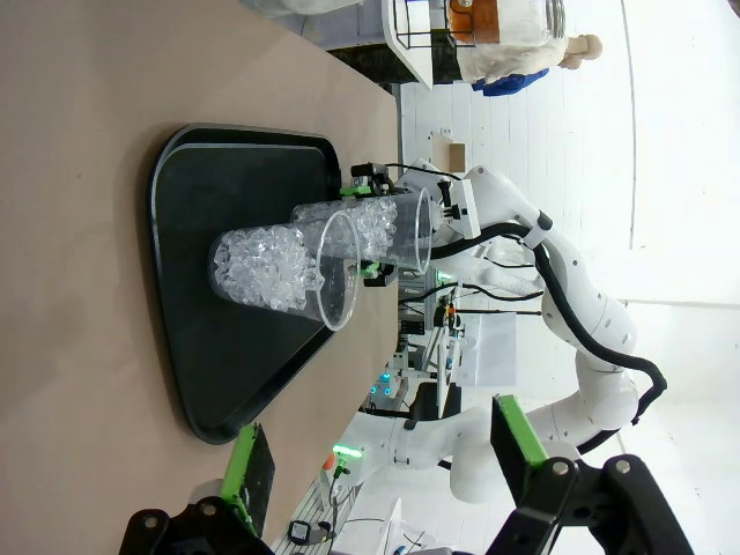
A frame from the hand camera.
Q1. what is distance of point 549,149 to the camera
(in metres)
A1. 3.128 metres.

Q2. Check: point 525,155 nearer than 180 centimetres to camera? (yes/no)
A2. No.

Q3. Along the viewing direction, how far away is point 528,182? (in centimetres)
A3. 327.3 centimetres.

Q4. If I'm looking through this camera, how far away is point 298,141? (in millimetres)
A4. 426 millimetres.

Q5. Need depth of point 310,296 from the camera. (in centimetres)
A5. 30.9 centimetres.

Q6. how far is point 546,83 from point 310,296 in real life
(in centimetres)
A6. 351.5 centimetres.

